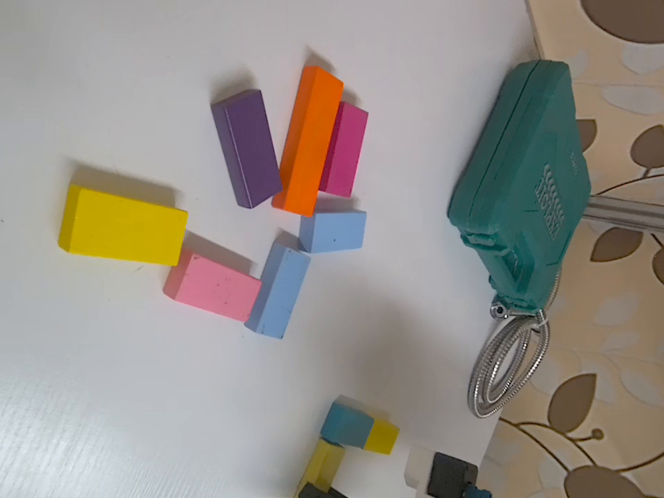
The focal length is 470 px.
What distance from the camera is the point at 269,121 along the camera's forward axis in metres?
0.297

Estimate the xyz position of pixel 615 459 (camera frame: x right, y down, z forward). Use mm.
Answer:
(432, 307, 752)

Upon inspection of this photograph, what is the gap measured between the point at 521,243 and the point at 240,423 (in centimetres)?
35.8

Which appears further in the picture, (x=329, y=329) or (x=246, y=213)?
(x=329, y=329)

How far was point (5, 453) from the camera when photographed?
216 millimetres

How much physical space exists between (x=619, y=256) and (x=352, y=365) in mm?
646

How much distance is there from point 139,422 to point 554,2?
0.578 metres

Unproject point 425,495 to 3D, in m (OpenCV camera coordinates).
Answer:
(0.071, 0.181, 0.364)

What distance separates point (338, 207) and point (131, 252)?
0.575ft

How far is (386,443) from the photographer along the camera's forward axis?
0.482 m

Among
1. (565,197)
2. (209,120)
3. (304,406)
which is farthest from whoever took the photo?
(565,197)

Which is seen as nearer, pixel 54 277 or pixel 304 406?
pixel 54 277

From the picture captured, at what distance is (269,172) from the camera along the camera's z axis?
0.946 feet

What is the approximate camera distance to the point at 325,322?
38.6 cm

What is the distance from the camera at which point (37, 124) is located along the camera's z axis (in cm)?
19.9

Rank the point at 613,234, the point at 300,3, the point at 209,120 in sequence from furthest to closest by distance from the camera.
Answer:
the point at 613,234 > the point at 300,3 > the point at 209,120

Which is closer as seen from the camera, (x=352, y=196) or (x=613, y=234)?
(x=352, y=196)

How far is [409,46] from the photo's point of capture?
0.389 metres

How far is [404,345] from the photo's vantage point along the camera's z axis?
0.492 metres

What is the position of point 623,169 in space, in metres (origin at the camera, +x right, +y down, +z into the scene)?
(0.447, -0.113, 0.777)

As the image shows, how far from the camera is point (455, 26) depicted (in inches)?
17.02

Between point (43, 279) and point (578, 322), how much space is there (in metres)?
0.858

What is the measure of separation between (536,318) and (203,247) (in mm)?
543
